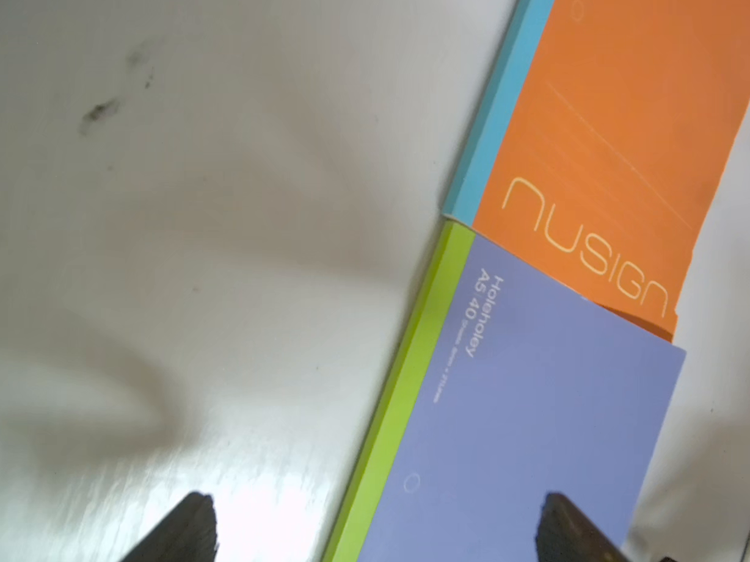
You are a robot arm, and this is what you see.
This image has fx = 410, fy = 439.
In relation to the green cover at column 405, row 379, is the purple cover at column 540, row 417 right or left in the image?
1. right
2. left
1
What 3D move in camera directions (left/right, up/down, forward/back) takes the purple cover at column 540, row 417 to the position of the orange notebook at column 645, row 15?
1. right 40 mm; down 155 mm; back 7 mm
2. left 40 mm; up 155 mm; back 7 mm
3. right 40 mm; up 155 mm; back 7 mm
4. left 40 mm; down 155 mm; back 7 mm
3
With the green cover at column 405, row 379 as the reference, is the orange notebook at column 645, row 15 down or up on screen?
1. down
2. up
2
